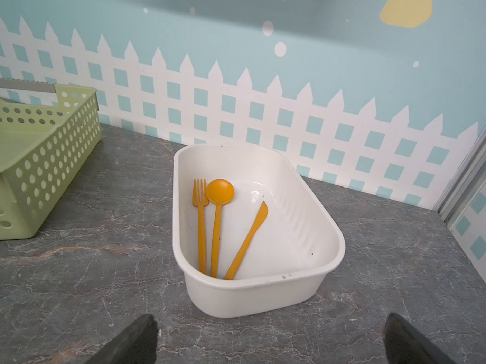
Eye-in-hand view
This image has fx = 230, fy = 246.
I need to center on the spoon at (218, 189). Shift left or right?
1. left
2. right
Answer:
1. left
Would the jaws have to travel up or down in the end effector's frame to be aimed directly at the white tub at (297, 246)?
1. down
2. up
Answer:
1. down
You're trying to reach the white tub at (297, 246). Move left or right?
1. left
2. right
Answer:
2. right
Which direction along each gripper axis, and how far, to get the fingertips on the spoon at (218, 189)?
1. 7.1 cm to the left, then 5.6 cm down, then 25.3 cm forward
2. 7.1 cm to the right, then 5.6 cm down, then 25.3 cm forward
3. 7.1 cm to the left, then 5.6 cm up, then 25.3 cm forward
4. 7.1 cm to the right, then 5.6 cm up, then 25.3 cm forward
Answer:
1. 7.1 cm to the left, then 5.6 cm down, then 25.3 cm forward
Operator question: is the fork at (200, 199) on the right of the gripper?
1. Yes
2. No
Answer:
2. No
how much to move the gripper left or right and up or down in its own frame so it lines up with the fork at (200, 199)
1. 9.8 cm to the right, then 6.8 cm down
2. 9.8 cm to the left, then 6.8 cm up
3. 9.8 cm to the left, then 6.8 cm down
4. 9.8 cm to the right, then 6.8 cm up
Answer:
3. 9.8 cm to the left, then 6.8 cm down
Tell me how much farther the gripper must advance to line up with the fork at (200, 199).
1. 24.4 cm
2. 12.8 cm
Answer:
1. 24.4 cm
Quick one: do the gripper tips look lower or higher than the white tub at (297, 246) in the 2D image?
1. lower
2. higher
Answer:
1. lower
